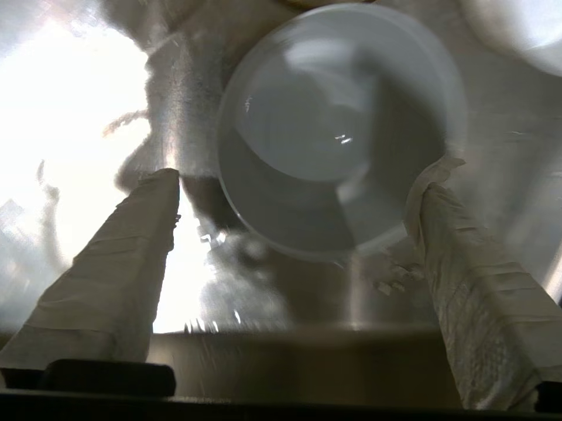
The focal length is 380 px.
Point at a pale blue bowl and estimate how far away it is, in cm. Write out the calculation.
Position in the image: (335, 128)
Edges: (257, 232), (417, 21)
Apparent span = √((417 - 257)² + (232 - 21)²) = 265 px
Physical span ≈ 15.5 cm
Distance from the camera = focal length · physical span / apparent span = 380 · 15.5 / 265 = 22.2 cm
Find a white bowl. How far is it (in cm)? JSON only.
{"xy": [558, 29], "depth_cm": 22.8}
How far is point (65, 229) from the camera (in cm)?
22.2
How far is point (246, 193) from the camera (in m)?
0.233
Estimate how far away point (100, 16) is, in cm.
18.8
